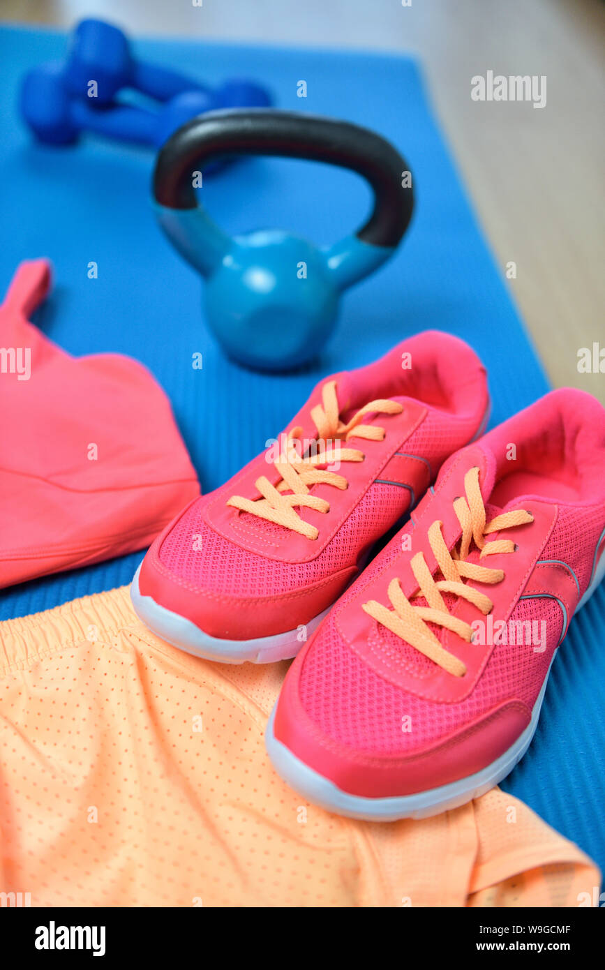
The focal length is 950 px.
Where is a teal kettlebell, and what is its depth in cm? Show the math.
Pixel: (275, 262)
Opposite edges: (273, 370), (279, 111)
Apparent size = sqrt((279 - 273)^2 + (370 - 111)^2) = 259 px
Actual size: about 17.9 cm
Distance from the camera = focal length * actual size / apparent size = 950 * 17.9 / 259 = 65.7 cm
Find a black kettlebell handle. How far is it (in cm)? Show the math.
Pixel: (289, 144)
Opposite edges: (169, 141), (411, 187)
Apparent size = sqrt((411 - 169)^2 + (187 - 141)^2) = 246 px
Actual size: about 16.3 cm
Distance from the camera = focal length * actual size / apparent size = 950 * 16.3 / 246 = 62.9 cm
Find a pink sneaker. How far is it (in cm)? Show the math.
Pixel: (311, 506)
Opposite edges: (169, 640), (471, 352)
Apparent size = sqrt((471 - 169)^2 + (640 - 352)^2) = 417 px
Actual size: about 22.3 cm
Distance from the camera = focal length * actual size / apparent size = 950 * 22.3 / 417 = 50.8 cm
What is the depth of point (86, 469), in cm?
56.4
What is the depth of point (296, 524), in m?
0.493
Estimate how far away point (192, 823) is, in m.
0.426
